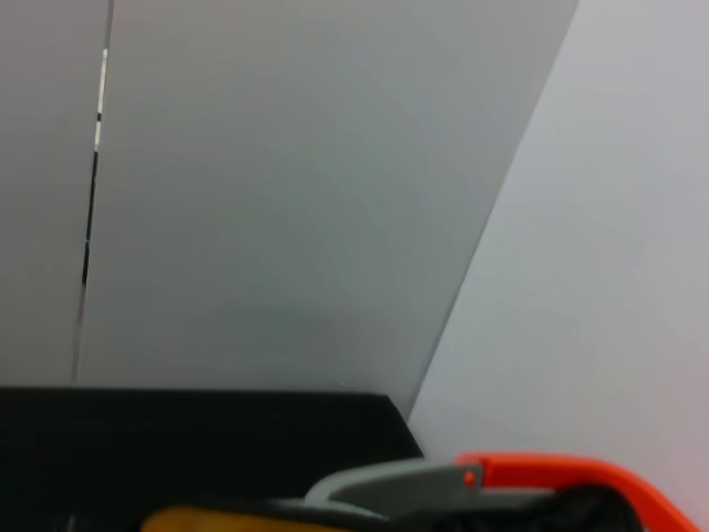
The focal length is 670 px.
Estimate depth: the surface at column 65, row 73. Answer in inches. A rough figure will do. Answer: The surface at column 65, row 73 is at a depth of 20in.
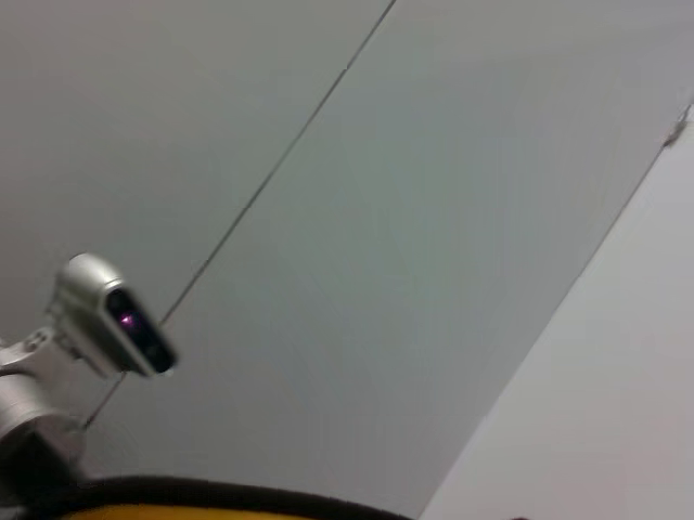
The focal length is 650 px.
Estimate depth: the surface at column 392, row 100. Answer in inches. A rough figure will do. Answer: The surface at column 392, row 100 is at a depth of 27in.
